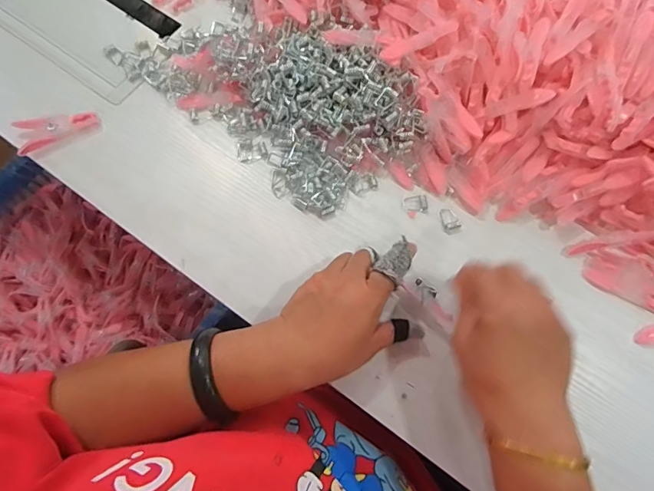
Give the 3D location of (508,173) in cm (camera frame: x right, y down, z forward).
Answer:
(17.6, -7.0, 42.8)

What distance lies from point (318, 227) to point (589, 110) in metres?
0.272

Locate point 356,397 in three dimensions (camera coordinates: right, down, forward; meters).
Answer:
(0.025, 0.127, 0.370)

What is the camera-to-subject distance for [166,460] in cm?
26.9

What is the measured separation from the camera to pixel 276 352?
32.2cm

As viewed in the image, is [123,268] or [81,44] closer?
[81,44]

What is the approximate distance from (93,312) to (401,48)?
678 mm

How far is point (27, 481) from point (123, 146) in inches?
12.40

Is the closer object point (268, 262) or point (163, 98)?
point (268, 262)

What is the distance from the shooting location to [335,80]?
428mm

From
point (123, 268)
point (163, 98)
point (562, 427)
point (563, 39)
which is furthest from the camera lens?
point (123, 268)

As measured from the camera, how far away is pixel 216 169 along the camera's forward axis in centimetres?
44.1

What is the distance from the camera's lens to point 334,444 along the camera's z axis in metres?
0.368

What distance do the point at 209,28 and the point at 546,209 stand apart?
1.324ft

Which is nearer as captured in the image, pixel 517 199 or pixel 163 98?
pixel 517 199

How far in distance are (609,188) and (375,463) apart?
1.063 feet

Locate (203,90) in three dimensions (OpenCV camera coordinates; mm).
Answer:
(-129, -162, 462)

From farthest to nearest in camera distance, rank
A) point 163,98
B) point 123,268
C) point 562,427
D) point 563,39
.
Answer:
point 123,268 > point 163,98 > point 563,39 > point 562,427

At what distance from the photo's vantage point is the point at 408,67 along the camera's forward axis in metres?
0.423

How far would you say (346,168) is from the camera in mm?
432

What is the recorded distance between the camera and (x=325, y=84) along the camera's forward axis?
0.428 metres

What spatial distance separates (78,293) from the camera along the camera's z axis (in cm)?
79.1

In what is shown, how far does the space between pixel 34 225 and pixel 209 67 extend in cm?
57.9
